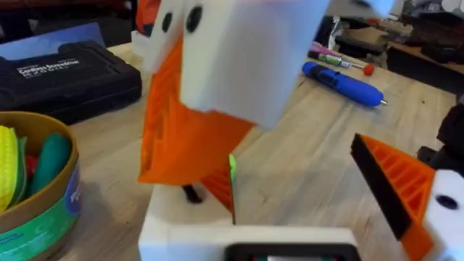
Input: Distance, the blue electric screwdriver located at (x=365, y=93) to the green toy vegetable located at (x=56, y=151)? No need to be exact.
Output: 23 inches
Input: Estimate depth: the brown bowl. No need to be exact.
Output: 11 inches
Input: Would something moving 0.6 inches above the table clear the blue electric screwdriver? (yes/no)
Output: no
